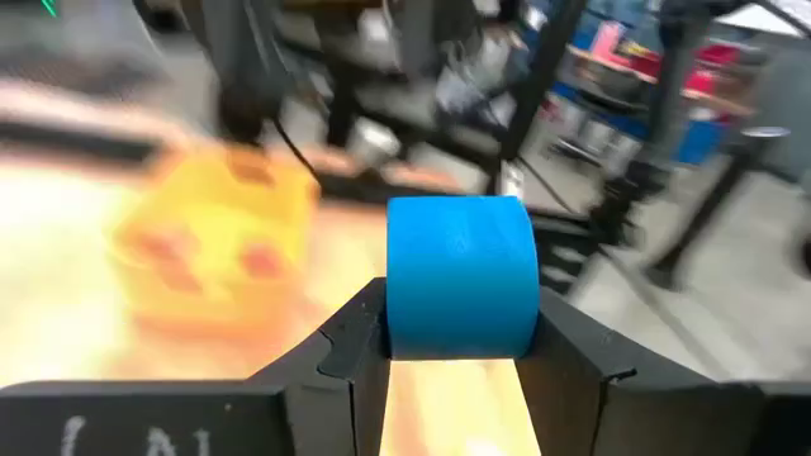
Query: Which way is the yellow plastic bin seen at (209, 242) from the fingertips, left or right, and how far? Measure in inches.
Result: From here, 8.6 in left.
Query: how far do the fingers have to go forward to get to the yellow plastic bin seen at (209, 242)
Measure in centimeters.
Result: 30.1 cm along the approach axis.
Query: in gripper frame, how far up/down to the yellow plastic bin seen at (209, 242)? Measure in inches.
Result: Move the gripper 4.0 in down.
